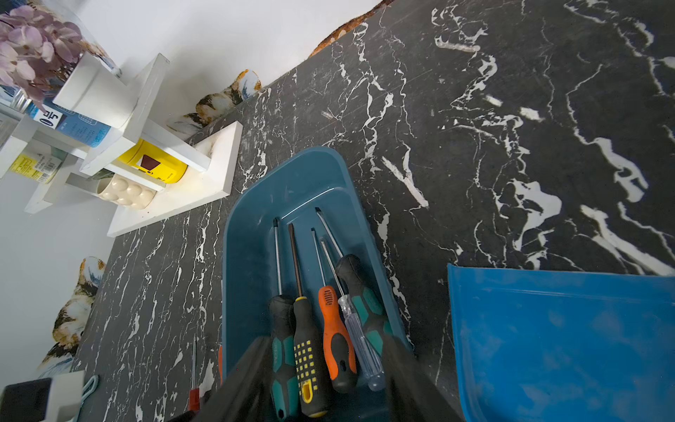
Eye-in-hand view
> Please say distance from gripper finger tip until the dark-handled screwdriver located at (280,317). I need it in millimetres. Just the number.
175
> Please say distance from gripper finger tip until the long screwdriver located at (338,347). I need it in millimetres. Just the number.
127
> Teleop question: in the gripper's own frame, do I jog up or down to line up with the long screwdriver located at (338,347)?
down
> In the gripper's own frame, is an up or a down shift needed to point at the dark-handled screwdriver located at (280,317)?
down
